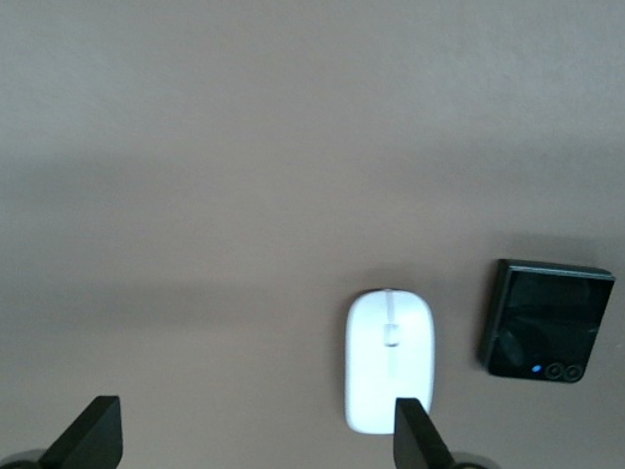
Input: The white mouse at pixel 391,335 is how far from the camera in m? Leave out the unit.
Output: 0.305
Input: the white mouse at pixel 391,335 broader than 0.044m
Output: Yes
